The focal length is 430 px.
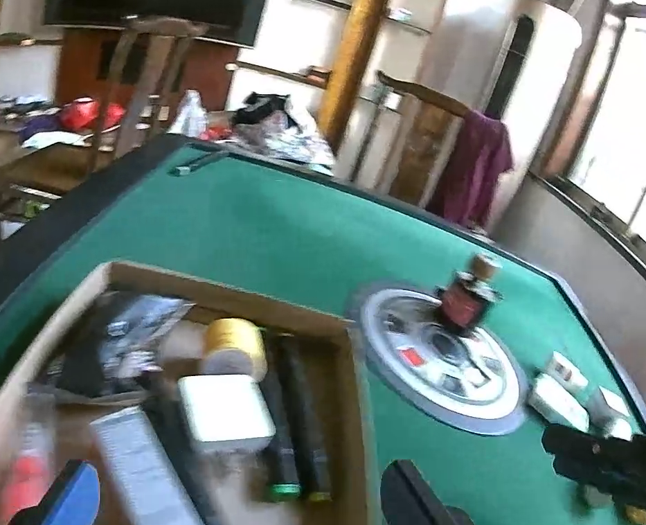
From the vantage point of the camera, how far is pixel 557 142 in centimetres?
197.2

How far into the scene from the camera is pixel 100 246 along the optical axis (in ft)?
1.259

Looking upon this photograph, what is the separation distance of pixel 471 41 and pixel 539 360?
80.17 inches

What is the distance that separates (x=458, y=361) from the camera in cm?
42.6

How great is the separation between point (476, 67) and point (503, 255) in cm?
161.3

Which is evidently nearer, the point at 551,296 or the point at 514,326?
the point at 514,326

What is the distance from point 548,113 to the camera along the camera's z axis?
1.907 m

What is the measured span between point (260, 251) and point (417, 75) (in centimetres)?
199.2

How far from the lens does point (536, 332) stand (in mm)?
587

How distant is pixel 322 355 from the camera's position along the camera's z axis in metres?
0.341

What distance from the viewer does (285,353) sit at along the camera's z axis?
0.315m

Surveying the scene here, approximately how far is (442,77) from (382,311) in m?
2.043

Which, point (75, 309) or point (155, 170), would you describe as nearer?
point (75, 309)

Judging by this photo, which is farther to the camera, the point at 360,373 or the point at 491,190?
the point at 491,190

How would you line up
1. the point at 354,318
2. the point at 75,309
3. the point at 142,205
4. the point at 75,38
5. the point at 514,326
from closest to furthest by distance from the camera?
1. the point at 75,309
2. the point at 354,318
3. the point at 142,205
4. the point at 514,326
5. the point at 75,38

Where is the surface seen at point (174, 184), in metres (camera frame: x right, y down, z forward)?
(-0.202, -0.115, 0.569)

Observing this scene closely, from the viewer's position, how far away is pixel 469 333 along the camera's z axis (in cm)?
47.2

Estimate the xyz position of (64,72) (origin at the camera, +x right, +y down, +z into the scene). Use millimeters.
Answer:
(-1448, -1246, 2057)

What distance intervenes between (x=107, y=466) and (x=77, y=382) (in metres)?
0.051

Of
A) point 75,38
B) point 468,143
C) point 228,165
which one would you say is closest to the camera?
point 228,165

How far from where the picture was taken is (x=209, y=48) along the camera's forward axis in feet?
6.819

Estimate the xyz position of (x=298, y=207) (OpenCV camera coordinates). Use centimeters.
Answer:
(-3.5, -8.2, 63.1)

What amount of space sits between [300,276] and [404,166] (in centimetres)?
110.4
